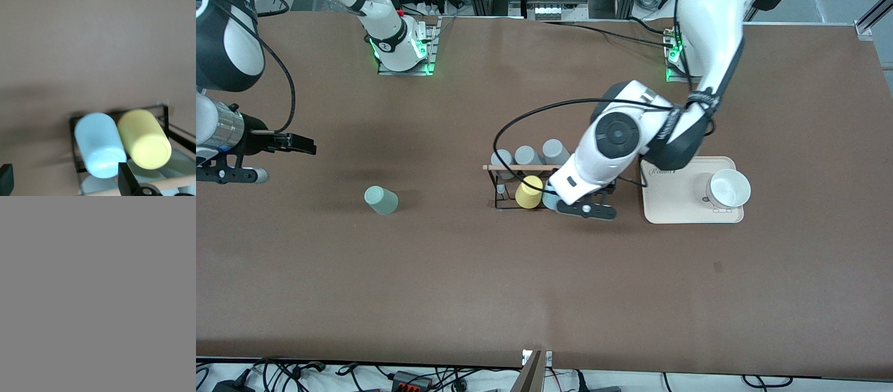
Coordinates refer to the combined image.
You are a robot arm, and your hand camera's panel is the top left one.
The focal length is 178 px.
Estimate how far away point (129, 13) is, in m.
0.36
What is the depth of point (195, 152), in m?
0.32
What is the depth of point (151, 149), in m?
0.25
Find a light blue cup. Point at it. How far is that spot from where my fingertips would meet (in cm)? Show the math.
Where the fingertips would meet: at (66, 166), depth ~ 16.4 cm
Light blue cup: at (99, 145), depth ~ 24.9 cm
Ahead = object depth - fingertip depth = 24.9 - 16.4 = 8.5 cm
Right of the fingertips ~ 4.1 cm
Down from the fingertips ~ 0.3 cm
Total distance = sqrt(ahead**2 + right**2 + down**2) = sqrt(8.5**2 + 4.1**2 + 0.3**2) = 9.4 cm
